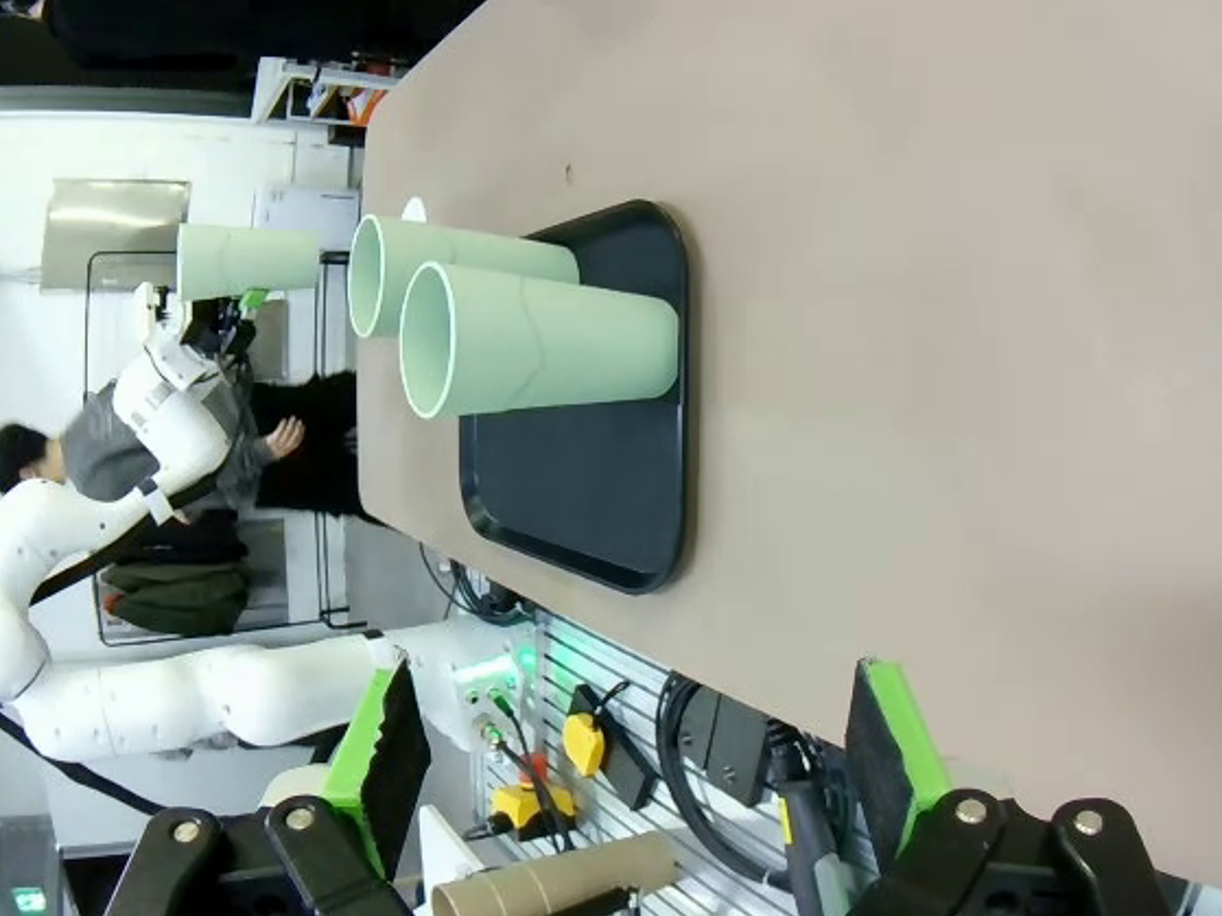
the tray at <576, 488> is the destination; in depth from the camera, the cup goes farther
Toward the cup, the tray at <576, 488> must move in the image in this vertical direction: up.
